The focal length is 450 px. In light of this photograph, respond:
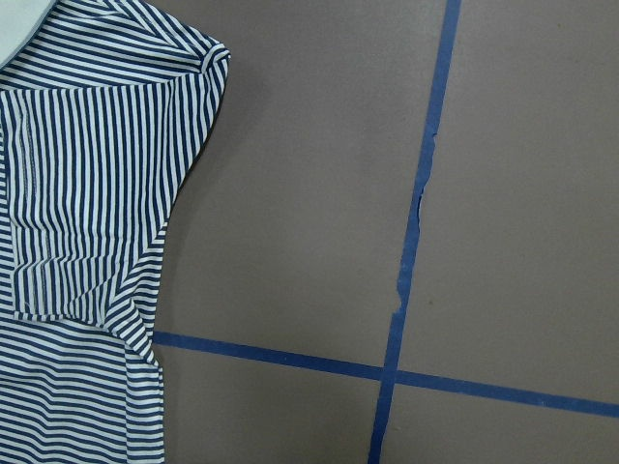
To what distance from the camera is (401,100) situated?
0.320 metres

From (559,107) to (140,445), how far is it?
0.382m

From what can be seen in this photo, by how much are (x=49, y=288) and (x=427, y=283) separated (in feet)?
0.891

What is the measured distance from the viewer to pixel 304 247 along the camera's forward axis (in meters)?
0.323

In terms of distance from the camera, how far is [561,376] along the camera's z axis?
1.050ft

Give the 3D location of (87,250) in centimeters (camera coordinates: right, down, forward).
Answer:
(-15.9, 1.4, 31.8)

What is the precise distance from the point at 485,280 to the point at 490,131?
0.106 meters

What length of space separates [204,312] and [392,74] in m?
0.219

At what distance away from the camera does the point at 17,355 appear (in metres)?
0.320

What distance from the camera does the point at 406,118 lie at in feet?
1.051

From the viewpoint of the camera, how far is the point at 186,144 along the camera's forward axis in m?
0.315

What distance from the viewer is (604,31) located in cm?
31.6

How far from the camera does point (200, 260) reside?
0.326 meters

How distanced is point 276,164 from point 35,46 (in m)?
0.196

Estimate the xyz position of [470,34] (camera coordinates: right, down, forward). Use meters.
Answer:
(0.114, -0.140, 0.318)

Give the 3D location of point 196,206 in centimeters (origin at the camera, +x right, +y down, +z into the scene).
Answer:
(-8.3, -1.8, 32.7)

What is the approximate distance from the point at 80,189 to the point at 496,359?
323mm

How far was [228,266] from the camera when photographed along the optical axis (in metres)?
0.325
